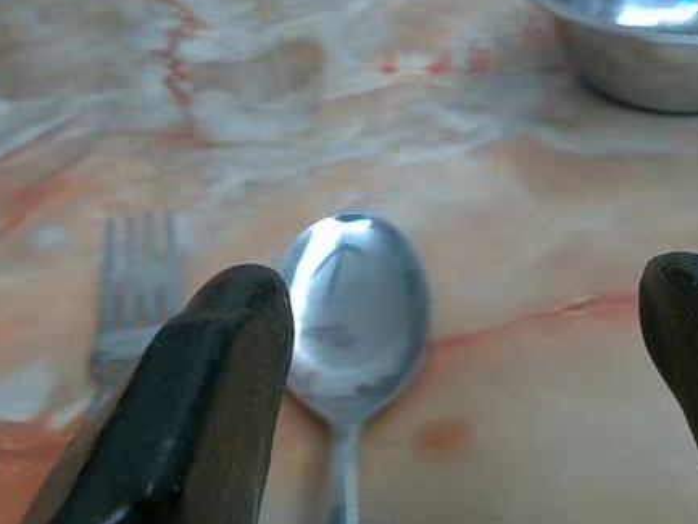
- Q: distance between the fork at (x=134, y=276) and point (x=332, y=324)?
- approx 7.1 centimetres
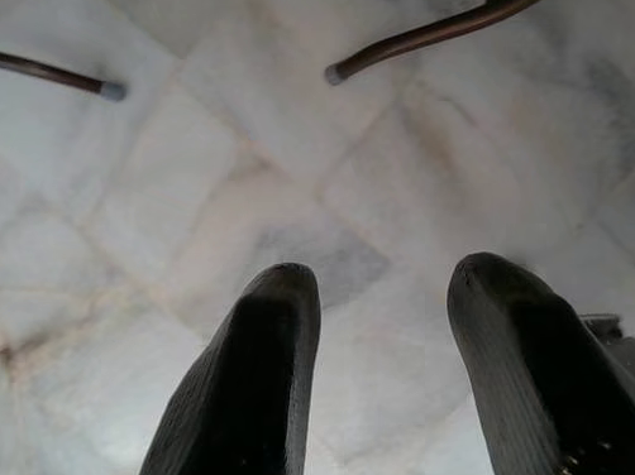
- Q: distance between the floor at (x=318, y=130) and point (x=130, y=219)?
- approx 31.2 centimetres
